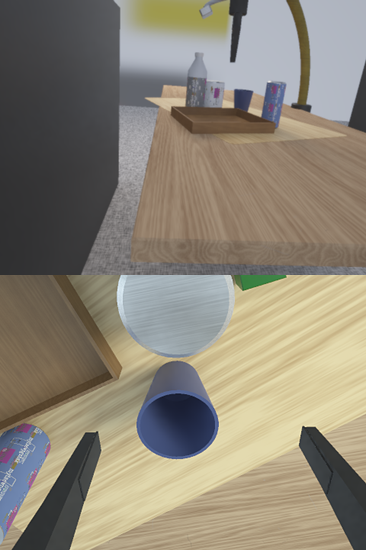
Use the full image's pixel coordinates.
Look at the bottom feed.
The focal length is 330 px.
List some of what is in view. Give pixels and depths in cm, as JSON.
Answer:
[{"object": "can", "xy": [175, 311], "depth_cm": 20.8}, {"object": "cup", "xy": [177, 413], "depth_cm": 34.4}, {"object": "tray", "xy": [13, 353], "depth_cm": 33.0}]

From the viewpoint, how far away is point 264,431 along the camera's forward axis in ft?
1.278

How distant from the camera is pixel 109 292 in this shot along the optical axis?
30.6 cm

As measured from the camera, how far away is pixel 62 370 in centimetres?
34.1

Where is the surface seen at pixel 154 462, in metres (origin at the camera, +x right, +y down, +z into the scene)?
(-0.035, 0.062, 0.409)

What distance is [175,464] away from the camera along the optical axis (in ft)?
1.351

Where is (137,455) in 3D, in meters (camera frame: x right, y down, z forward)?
(-0.055, 0.052, 0.403)

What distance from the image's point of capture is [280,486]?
437mm

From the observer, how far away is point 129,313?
0.680 feet

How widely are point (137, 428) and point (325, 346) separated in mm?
209

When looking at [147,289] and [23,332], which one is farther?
[23,332]

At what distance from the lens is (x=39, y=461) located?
1.156 feet

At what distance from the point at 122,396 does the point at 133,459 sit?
0.087 m

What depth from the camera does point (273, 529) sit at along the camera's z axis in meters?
0.480

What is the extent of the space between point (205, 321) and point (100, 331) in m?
0.148

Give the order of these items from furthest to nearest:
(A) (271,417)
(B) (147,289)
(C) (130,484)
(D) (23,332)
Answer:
(C) (130,484) > (A) (271,417) > (D) (23,332) > (B) (147,289)

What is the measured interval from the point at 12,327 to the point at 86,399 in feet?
0.324
